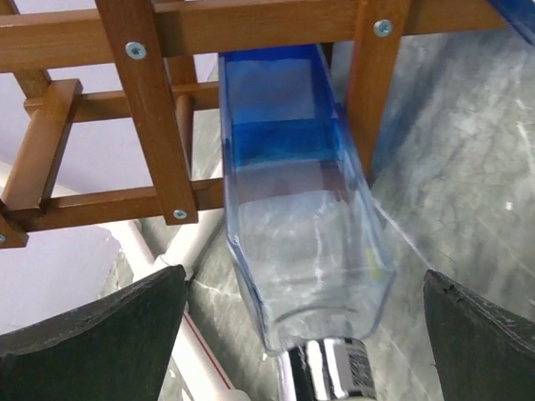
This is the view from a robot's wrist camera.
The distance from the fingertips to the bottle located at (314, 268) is 0.5 cm.
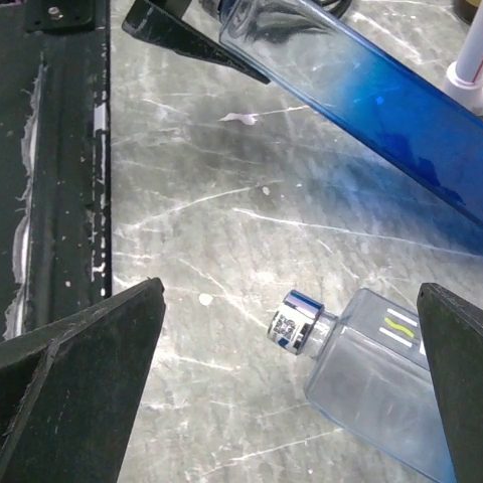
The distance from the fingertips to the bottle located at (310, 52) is 22.0 cm.
